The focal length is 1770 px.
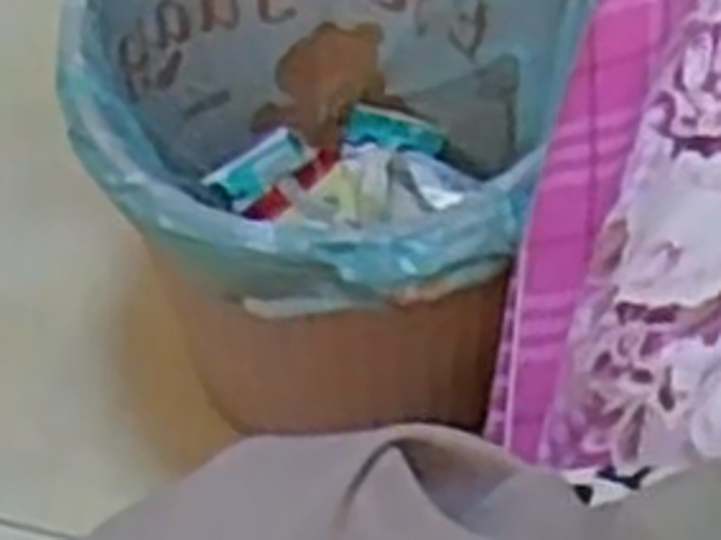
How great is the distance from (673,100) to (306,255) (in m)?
0.198

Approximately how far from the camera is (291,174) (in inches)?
39.35

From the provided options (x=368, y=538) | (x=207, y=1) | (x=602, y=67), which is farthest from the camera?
(x=207, y=1)

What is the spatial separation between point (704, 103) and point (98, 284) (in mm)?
528

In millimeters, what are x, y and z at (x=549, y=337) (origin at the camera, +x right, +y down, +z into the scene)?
(71, 25, 661)

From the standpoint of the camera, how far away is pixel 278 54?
98.6cm

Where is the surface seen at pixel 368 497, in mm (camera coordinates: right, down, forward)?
(2, 48, 372)

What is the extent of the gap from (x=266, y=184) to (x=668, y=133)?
42.1 cm

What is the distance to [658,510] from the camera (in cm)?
38.7

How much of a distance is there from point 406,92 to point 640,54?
34.0 centimetres

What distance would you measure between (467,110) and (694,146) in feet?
1.402

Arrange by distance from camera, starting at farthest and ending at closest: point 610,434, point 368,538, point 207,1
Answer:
1. point 207,1
2. point 610,434
3. point 368,538

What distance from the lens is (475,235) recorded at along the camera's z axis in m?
0.752

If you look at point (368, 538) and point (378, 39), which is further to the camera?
point (378, 39)

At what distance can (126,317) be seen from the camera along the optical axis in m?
1.035

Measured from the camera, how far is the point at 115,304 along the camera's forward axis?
3.417 feet

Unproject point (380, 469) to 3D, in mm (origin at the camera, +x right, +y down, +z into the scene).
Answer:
(4, 42, 375)

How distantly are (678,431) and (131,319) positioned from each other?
1.827ft

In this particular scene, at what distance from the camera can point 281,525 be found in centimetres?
37.8

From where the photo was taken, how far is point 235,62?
97.3 centimetres

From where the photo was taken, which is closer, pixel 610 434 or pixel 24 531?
pixel 610 434

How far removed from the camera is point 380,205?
38.89 inches

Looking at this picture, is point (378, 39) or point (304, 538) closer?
point (304, 538)
